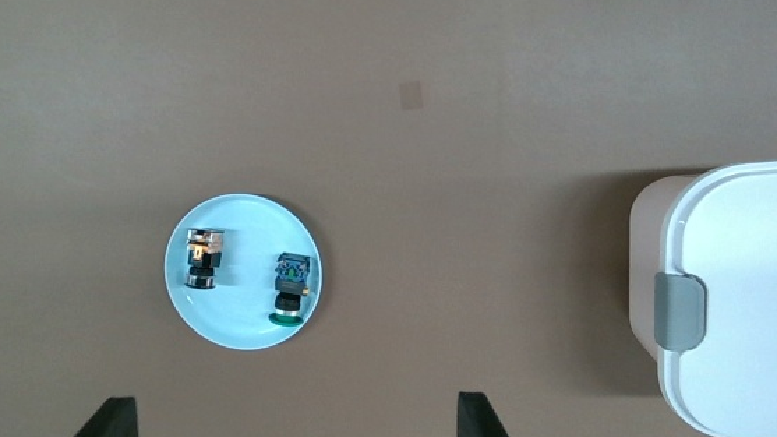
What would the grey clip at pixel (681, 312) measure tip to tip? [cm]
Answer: Approximately 6.7 cm
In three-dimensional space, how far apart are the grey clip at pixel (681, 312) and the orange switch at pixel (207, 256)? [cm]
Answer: Approximately 45.8 cm
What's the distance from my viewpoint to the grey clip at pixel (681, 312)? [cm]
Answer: Approximately 44.2 cm
